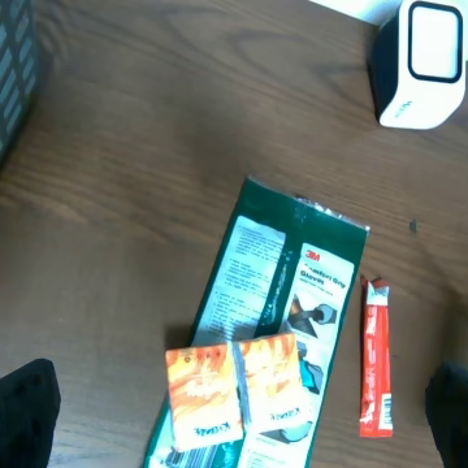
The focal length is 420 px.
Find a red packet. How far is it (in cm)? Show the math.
Position in the image: (376, 394)
Edge pixels: (376, 280), (376, 437)
Size in pixels = 437 - 280 = 157 px
Physical size ≈ 14.9 cm
Depth = focal length · physical size / size in pixels = 420 · 14.9 / 157 = 39.9 cm
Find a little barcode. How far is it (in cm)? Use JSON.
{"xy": [385, 417], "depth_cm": 39.7}
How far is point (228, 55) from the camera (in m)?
0.477
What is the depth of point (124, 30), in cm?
45.2
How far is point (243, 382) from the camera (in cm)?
34.1
